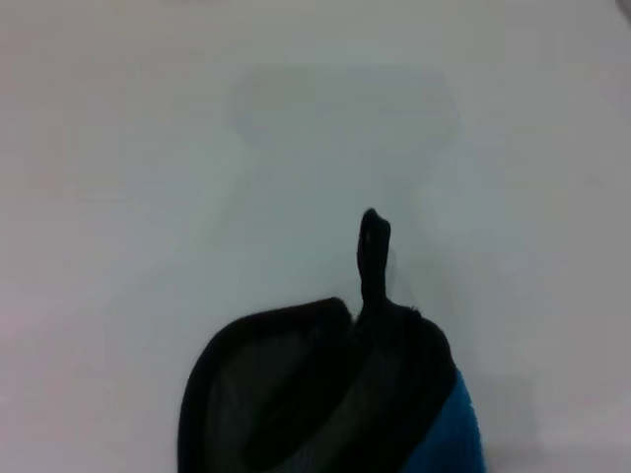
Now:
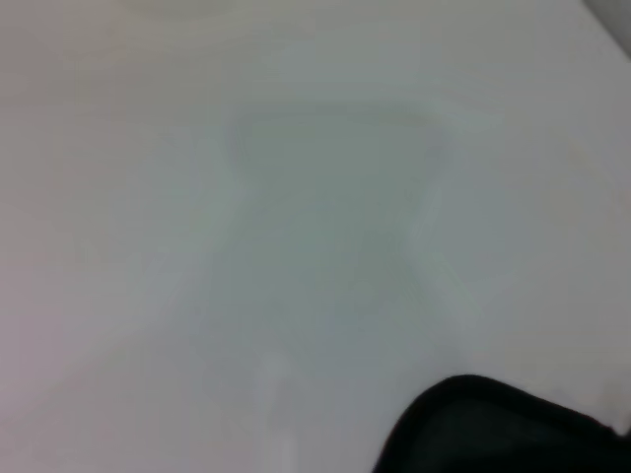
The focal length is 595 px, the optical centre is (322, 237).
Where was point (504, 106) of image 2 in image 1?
[526, 127]
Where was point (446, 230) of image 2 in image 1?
[457, 258]
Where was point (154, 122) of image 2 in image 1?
[151, 124]
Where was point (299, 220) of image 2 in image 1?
[300, 239]
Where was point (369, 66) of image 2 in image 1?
[384, 74]
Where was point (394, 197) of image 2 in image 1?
[404, 220]
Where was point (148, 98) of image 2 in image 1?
[146, 96]
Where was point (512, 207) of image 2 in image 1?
[528, 237]
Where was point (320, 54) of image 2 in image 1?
[333, 59]
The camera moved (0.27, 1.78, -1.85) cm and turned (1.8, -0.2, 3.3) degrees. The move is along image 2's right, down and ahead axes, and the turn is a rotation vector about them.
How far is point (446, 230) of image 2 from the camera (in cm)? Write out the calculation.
Same point in image 1: (457, 258)
Lens distortion: small
Corrected for the turn = (457, 258) rotated by (-1.8, 0.2, -3.3) degrees = (461, 269)
Disparity in y = 269 - 230 = 39 px
Pixels from centre = 269 - 237 = 32 px
Depth = (focal length * move down - pixels from centre * move ahead) / disparity = (595 * 1.78 - 32 * (-1.85)) / 39 = (1059.1 - (-59.2)) / 39 = 1118.3 / 39 = 28.7 cm
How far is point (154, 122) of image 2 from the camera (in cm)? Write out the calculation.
Same point in image 1: (151, 124)
Lens distortion: small
Corrected for the turn = (151, 124) rotated by (-1.8, 0.2, -3.3) degrees = (148, 153)
Disparity in y = 153 - 122 = 31 px
Pixels from centre = 153 - 237 = -84 px
Depth = (focal length * move down - pixels from centre * move ahead) / disparity = (595 * 1.78 - (-84) * (-1.85)) / 31 = (1059.1 - 155.4) / 31 = 903.7 / 31 = 29.2 cm
